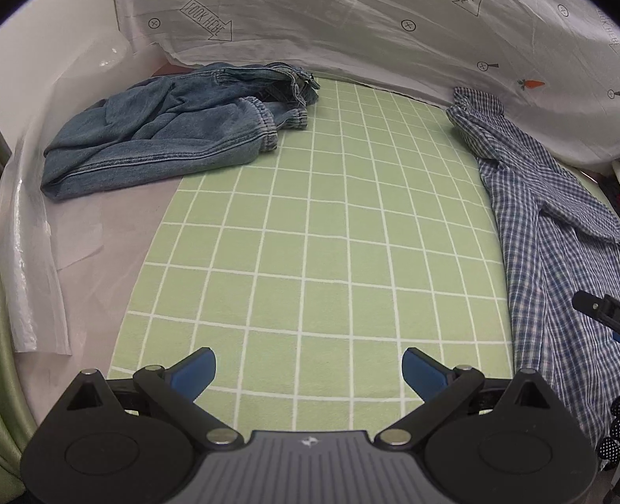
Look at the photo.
Query: depth of the spot at (188, 182)
Measure in cm. Return JSON.
Result: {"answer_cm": 30}
Query: Estimate the distance from the camera to the spot at (55, 275). Measure in cm. Return JSON.
Result: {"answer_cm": 19}
Query: Estimate the camera's range to the spot at (289, 349). Measure in cm. Return JSON.
Result: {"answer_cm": 20}
Query: Determine whether the spot at (154, 158) is positioned farther from the camera than the spot at (190, 371). Return JSON.
Result: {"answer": true}
Query: how far away is the spot at (557, 254) from the camera in this shot
Measure in cm. Return JSON.
Result: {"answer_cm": 28}
